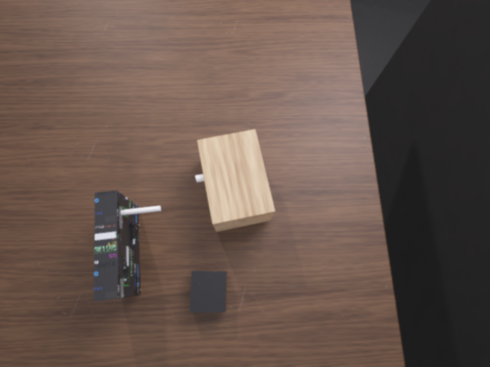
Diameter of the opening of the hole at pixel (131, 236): 37 millimetres
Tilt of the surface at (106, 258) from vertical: 90 degrees
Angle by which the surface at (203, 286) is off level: 0 degrees
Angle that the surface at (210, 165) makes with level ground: 0 degrees
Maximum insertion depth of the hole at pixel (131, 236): 4 millimetres
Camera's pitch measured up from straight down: 16 degrees
